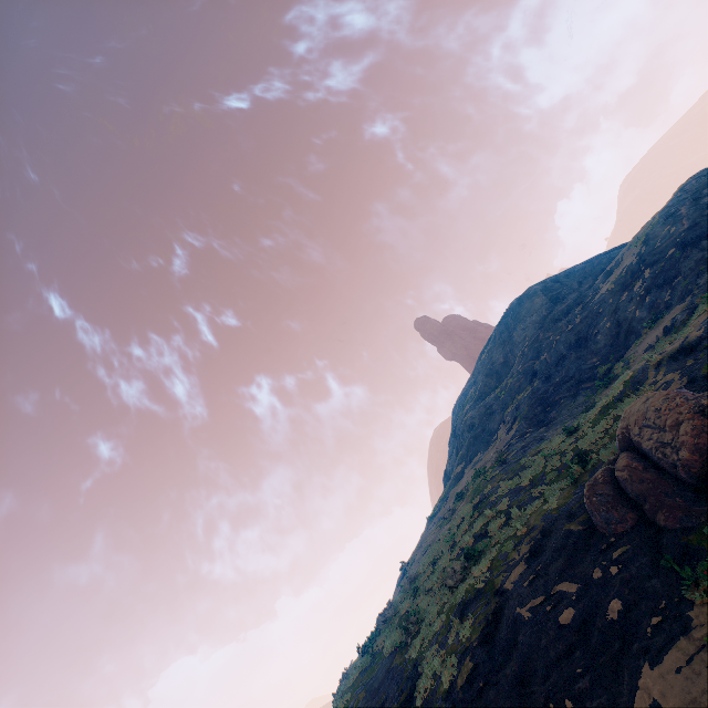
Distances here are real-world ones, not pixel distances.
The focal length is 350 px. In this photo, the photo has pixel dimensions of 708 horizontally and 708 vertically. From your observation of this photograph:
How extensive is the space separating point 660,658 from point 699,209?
28576mm

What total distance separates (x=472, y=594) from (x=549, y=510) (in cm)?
391

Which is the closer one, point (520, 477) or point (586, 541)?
point (586, 541)

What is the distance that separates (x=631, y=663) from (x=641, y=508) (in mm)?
3945

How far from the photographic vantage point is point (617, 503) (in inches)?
382

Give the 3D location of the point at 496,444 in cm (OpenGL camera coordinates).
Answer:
(1197, -759, -2980)

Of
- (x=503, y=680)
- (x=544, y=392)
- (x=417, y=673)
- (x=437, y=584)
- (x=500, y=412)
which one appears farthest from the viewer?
(x=500, y=412)

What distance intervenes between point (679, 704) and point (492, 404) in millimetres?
32856

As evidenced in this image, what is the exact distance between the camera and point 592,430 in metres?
15.5

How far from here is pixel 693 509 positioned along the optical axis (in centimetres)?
816

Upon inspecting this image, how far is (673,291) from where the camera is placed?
21.3 meters

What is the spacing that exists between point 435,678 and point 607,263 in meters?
41.2

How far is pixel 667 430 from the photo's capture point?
9008 mm

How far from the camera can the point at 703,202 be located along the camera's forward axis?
2375cm

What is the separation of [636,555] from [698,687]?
10.0 feet

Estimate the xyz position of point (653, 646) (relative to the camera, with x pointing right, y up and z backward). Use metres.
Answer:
(5.75, -5.62, -6.80)

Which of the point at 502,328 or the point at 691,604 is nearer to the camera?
the point at 691,604

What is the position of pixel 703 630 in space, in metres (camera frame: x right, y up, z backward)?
(6.19, -4.90, -6.28)

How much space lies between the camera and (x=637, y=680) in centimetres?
657

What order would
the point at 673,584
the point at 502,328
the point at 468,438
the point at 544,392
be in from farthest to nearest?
1. the point at 502,328
2. the point at 468,438
3. the point at 544,392
4. the point at 673,584

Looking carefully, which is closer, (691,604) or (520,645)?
(691,604)

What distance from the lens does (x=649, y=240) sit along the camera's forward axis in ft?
88.1

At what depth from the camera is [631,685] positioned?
260 inches
